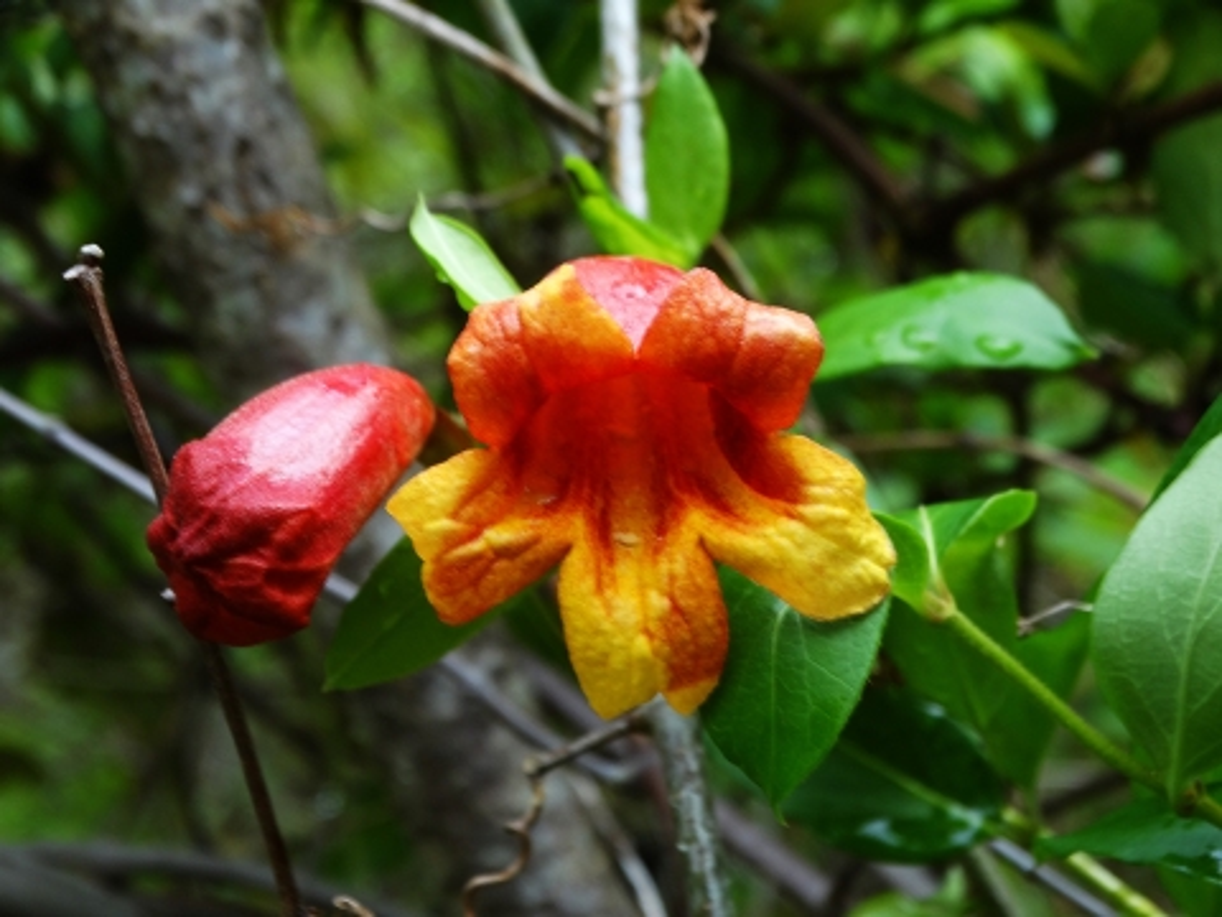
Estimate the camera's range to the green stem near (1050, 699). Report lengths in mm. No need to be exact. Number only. 139
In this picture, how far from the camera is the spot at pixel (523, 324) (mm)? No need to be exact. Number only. 127
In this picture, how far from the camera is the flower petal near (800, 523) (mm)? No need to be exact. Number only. 130
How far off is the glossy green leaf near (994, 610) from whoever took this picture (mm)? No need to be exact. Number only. 145
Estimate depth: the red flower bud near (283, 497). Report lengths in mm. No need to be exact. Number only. 130
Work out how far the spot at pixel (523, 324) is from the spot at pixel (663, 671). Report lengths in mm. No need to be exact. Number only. 27
